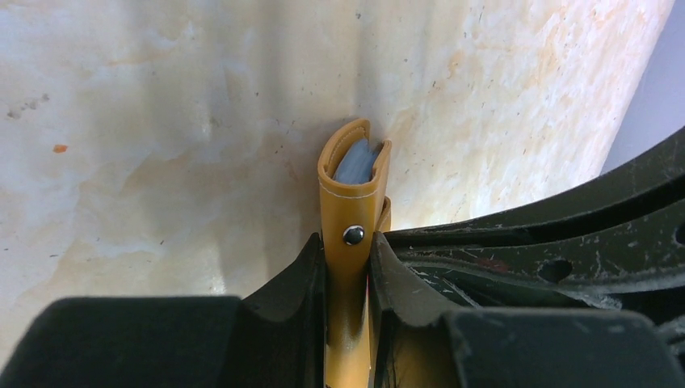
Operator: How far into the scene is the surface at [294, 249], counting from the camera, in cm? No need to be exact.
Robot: 16
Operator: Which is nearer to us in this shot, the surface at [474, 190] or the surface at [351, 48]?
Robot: surface at [351, 48]
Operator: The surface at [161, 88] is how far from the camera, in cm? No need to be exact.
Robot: 10
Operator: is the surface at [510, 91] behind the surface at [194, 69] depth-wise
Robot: yep
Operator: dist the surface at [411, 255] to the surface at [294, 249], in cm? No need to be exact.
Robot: 5
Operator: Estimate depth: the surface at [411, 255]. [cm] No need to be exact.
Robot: 14
